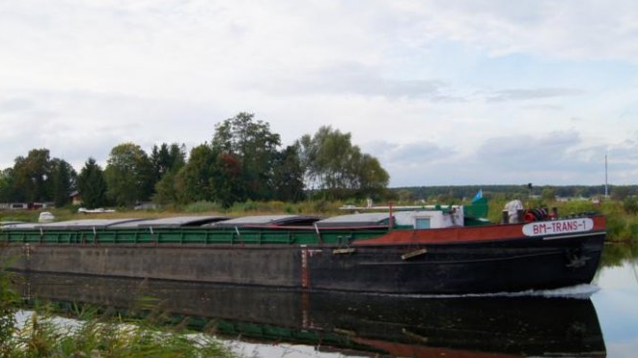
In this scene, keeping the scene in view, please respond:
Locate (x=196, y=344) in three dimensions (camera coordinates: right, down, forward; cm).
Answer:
(-130, 176, 696)

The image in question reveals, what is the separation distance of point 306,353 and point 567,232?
8062 millimetres

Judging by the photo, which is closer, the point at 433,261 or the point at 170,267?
the point at 433,261

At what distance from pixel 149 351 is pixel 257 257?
13.3 metres

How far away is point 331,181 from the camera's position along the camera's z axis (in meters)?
62.8

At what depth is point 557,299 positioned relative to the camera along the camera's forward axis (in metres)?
16.4

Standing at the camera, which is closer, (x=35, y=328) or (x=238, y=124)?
(x=35, y=328)

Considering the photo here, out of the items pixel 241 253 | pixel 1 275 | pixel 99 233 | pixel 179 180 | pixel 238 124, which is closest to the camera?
pixel 1 275

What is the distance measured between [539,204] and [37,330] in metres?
31.0

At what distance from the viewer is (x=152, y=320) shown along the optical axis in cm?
741

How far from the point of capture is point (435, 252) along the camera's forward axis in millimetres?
16568

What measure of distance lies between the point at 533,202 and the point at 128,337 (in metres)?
31.1

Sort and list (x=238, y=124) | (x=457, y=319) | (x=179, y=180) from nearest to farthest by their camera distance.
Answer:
(x=457, y=319) < (x=179, y=180) < (x=238, y=124)

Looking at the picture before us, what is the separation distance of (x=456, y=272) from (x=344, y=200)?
43.5 meters

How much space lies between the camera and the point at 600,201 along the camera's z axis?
35789 millimetres

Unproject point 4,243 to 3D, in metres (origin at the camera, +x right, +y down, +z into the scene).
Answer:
(-3.17, 0.65, 6.45)

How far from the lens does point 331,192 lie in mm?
62073

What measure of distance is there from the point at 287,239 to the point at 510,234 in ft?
21.4

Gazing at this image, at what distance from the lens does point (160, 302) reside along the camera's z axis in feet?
53.7

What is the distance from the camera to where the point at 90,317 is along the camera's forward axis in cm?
697

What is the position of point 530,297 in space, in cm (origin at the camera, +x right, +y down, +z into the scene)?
(503, 286, 1654)

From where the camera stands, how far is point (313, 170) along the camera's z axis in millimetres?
65014

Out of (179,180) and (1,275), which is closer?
(1,275)
